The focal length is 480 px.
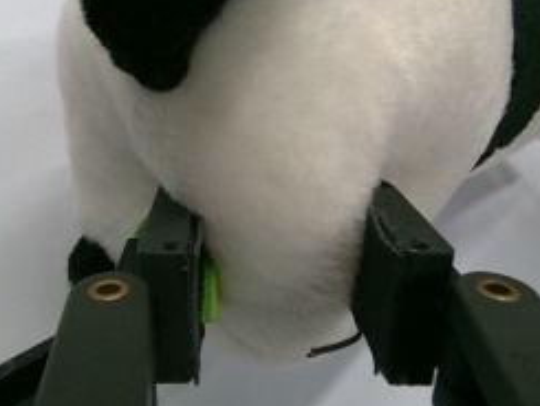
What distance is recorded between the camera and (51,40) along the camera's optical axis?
210 mm

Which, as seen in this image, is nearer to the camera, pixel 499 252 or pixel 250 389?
pixel 250 389

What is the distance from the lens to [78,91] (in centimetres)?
11.4

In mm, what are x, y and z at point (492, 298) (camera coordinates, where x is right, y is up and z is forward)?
(32, -14, 71)

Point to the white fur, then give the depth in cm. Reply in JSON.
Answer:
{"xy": [294, 131], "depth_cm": 10.0}

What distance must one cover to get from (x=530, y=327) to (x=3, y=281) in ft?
0.468

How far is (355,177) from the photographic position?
8.9cm

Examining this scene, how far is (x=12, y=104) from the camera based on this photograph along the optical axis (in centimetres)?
18.2

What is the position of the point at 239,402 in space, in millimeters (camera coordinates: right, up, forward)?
(-10, -64, 156)

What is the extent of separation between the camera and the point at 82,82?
0.114m

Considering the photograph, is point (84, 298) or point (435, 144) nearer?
point (84, 298)

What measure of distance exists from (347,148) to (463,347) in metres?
0.041

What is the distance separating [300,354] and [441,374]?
0.039m

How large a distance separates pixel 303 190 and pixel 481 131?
69 mm

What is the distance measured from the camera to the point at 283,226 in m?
0.086

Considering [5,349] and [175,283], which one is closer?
[175,283]

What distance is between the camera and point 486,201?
10.77 inches

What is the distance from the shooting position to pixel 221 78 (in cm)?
9.8
